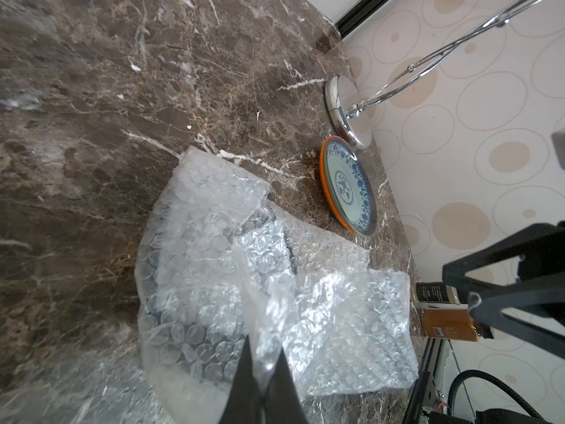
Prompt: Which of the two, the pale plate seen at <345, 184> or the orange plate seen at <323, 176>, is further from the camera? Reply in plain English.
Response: The pale plate is deeper.

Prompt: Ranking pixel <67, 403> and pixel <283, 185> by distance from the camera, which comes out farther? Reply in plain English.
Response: Pixel <283, 185> is the farther one.

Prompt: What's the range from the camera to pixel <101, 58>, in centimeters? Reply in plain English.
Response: Around 16.2 cm.

